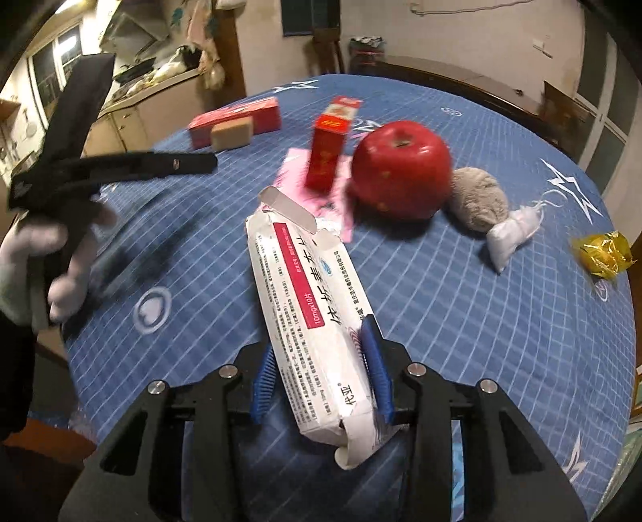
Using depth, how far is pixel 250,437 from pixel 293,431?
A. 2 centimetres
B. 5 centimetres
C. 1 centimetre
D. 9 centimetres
A. 2 centimetres
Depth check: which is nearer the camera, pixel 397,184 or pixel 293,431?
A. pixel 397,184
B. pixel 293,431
B. pixel 293,431
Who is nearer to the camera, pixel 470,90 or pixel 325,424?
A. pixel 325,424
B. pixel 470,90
A. pixel 325,424
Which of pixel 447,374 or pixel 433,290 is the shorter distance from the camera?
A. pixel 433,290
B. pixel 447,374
B. pixel 447,374
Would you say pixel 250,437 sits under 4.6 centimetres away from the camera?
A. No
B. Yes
A. No
